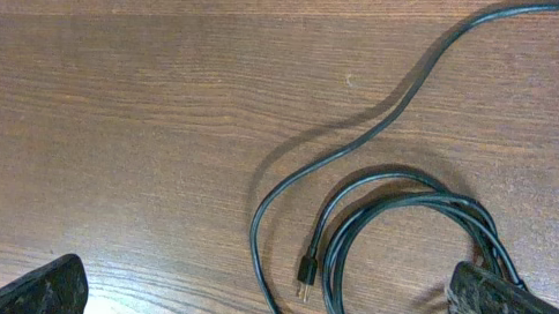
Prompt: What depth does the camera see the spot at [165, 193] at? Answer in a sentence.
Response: The spot at [165, 193] lies at roughly 33.7 cm from the camera.

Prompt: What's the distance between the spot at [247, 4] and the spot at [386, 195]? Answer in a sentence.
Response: As the crow flies, the spot at [247, 4] to the spot at [386, 195] is 19.8 cm.

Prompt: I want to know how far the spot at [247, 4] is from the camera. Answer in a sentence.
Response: Judging by eye, the spot at [247, 4] is 32.1 cm from the camera.

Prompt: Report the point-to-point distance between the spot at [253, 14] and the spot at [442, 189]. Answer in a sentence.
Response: Measured point to point, the spot at [253, 14] and the spot at [442, 189] are 20.9 cm apart.

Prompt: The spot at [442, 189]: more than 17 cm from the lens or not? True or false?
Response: True.

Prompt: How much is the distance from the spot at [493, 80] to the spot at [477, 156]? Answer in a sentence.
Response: From the spot at [493, 80] to the spot at [477, 156] it is 5.6 cm.

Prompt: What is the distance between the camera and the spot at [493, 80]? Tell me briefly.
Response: The scene depth at the spot at [493, 80] is 27.2 cm.

